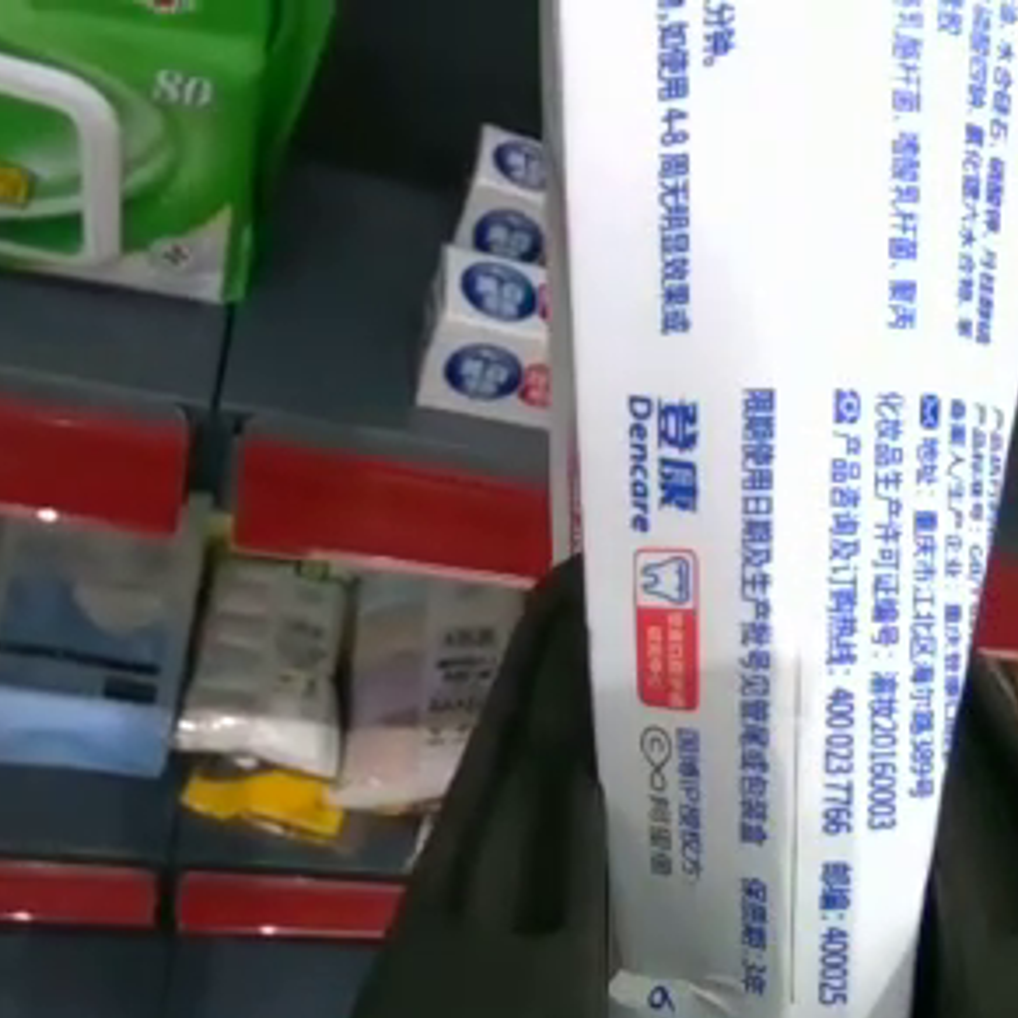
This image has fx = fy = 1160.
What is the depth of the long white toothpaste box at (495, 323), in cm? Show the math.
Physical size ~ 5.2 cm
Edges: (482, 414), (505, 261)
Apparent size = sqrt((505 - 482)**2 + (414 - 261)**2) = 155 px
Distance = focal length * physical size / apparent size = 1160 * 5.2 / 155 = 38.9 cm
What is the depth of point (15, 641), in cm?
70.7
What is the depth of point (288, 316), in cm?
41.3
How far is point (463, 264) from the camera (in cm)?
39.0
